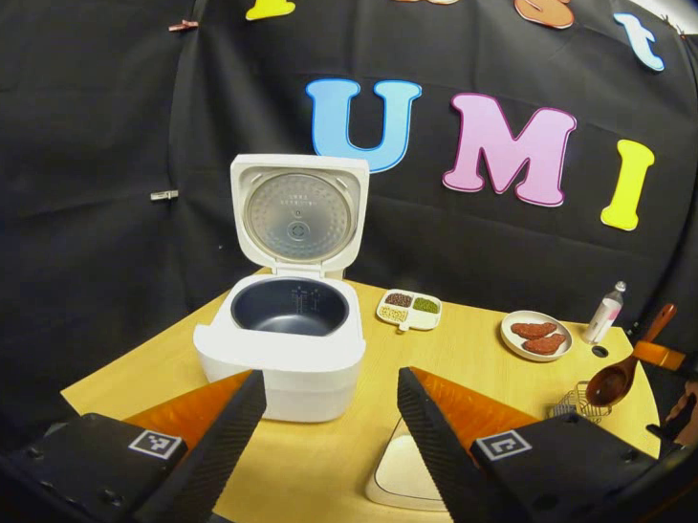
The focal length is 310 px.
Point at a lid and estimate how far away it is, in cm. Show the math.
Pixel: (298, 191)
Opposite edges: (234, 214), (363, 214)
Size in the image = 363 - 234 = 129 px
Physical size ≈ 23.2 cm
Depth = focal length * physical size / size in the image = 310 * 23.2 / 129 = 55.8 cm
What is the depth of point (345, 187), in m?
0.496
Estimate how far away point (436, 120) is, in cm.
70.5
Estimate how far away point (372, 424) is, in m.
0.376
